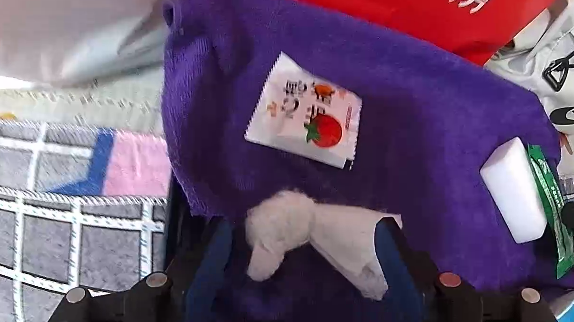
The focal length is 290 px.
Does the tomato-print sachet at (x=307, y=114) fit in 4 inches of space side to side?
Yes.
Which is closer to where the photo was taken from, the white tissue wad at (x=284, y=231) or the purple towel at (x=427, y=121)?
The white tissue wad.
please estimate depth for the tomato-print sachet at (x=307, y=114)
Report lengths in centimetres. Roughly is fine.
17 centimetres.
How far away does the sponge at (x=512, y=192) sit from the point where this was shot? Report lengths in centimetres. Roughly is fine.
19 centimetres.
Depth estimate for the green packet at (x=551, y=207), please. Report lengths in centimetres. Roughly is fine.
18 centimetres.
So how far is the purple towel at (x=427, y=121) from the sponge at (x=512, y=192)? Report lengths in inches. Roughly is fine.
4 inches.
